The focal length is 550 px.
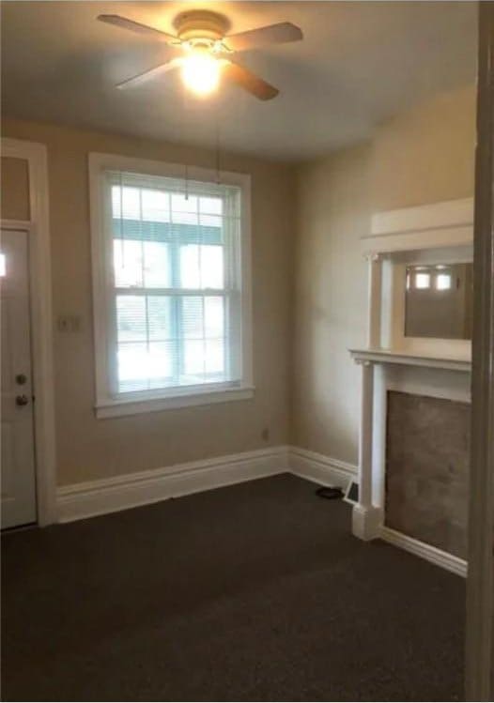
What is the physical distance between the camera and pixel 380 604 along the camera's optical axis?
2791 mm

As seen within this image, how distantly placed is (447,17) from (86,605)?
3176mm

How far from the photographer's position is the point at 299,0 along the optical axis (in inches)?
85.0

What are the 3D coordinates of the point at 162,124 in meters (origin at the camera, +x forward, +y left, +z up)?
(3.66, 0.56, 1.52)

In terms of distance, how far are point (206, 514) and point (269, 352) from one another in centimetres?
156

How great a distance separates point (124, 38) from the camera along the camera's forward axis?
8.05ft

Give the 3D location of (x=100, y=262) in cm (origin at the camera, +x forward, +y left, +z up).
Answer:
(392, 104, 64)

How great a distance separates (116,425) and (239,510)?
1.10 meters

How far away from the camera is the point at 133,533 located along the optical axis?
365cm

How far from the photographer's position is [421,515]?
337 cm

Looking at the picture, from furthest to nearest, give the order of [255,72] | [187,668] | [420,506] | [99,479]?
[99,479], [420,506], [255,72], [187,668]

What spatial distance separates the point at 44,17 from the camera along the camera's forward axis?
7.46ft

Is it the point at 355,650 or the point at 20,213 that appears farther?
the point at 20,213

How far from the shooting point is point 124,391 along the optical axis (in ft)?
13.4

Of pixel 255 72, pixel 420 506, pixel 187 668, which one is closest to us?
pixel 187 668

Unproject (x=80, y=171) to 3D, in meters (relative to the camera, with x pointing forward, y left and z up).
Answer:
(3.81, 1.16, 1.25)

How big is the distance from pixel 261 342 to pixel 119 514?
185 centimetres

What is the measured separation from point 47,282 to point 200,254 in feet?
4.03

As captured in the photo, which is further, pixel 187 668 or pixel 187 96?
pixel 187 96

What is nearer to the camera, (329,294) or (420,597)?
(420,597)

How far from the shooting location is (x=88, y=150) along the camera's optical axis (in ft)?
12.6

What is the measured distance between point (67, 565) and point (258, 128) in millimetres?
3039

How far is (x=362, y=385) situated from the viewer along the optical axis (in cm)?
361
